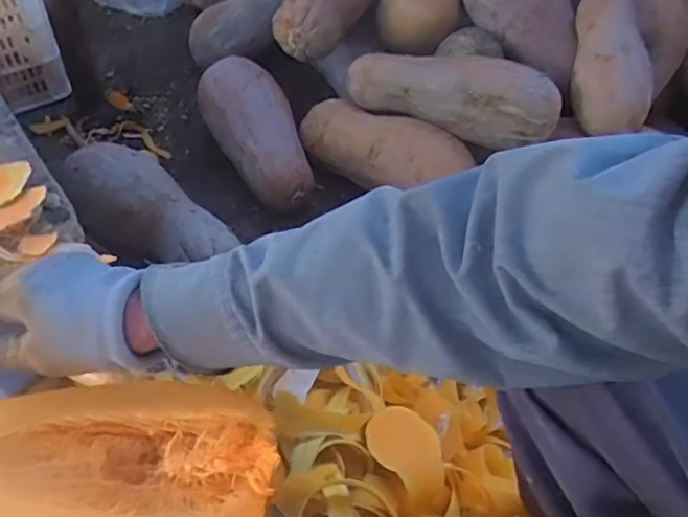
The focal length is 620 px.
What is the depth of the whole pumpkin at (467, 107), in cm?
107.1
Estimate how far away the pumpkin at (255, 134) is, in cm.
116.5
